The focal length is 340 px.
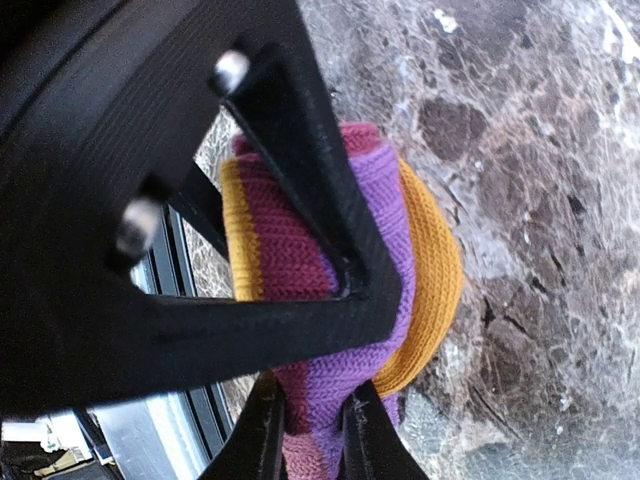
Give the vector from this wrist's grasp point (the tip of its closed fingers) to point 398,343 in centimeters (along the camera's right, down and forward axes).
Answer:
(2.1, -0.4, 0.1)

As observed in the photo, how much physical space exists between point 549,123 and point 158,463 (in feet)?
1.260

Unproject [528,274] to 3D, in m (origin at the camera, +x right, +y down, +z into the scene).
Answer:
(0.051, 0.008, 0.069)

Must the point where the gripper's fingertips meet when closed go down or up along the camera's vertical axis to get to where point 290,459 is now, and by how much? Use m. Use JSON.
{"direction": "down", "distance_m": 0.020}

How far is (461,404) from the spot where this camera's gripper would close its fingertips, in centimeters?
4.4

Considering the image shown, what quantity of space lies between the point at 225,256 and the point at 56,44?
0.261 ft

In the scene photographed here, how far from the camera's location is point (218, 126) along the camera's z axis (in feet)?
0.431

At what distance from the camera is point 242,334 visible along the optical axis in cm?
4.2

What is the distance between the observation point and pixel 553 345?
0.215 ft

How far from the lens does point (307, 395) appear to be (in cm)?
6.5

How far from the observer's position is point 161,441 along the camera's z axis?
24.2 cm

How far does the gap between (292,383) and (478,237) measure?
0.177ft

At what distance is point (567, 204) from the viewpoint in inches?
2.39

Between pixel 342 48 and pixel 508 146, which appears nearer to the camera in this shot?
pixel 508 146

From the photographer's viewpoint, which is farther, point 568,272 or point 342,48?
point 342,48

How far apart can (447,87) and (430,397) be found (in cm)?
8.5

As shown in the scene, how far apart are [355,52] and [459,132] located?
3.9 cm

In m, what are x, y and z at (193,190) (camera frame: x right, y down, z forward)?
(-0.031, -0.014, 0.087)

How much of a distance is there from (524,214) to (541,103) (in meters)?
0.026

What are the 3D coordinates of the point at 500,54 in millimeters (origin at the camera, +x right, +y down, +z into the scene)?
(45, -44, 64)

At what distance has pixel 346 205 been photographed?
0.057 metres

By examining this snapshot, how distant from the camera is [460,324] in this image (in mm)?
81

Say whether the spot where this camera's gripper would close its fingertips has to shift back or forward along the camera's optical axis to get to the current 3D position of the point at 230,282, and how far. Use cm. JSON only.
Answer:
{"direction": "forward", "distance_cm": 6.0}

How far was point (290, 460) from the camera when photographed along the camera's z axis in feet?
0.224
